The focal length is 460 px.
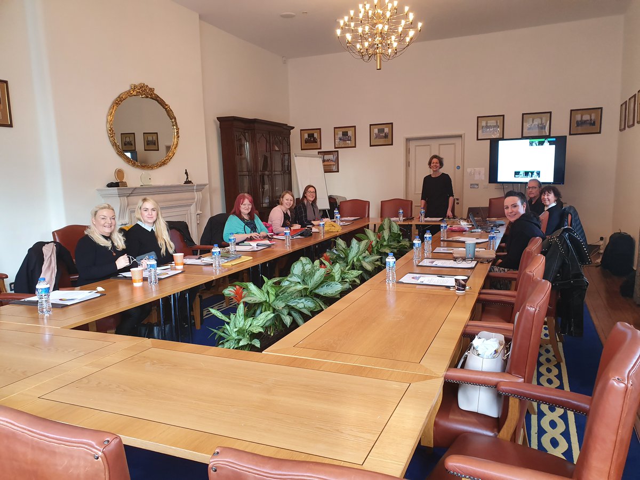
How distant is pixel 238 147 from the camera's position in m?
7.44

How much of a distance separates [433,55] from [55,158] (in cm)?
649

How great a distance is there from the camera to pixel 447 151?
28.2ft

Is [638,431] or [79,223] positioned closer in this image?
[638,431]

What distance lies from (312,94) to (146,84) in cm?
411

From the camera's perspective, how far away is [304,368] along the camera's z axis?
151cm

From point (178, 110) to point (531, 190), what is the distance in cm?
504

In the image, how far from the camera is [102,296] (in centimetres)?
265

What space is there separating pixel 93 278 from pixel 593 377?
3398 mm

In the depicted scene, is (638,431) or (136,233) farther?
(136,233)

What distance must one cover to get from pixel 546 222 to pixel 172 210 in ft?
15.5

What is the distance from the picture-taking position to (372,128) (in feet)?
29.4

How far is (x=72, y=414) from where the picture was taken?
1.23 metres

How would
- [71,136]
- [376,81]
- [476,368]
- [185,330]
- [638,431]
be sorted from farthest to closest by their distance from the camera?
[376,81] → [71,136] → [185,330] → [638,431] → [476,368]

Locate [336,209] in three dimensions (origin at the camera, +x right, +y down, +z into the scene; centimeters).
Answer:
(28, -51, 771)

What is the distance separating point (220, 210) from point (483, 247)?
4.73 meters

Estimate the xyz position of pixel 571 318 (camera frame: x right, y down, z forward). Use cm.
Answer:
(184, 57, 336)

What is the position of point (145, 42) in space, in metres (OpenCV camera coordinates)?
(-2.23, -2.53, 5.89)

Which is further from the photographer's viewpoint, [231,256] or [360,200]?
[360,200]

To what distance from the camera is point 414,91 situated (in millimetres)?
8555

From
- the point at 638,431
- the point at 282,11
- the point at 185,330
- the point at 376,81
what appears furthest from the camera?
the point at 376,81

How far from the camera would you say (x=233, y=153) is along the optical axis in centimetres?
739

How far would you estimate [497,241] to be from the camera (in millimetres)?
4559
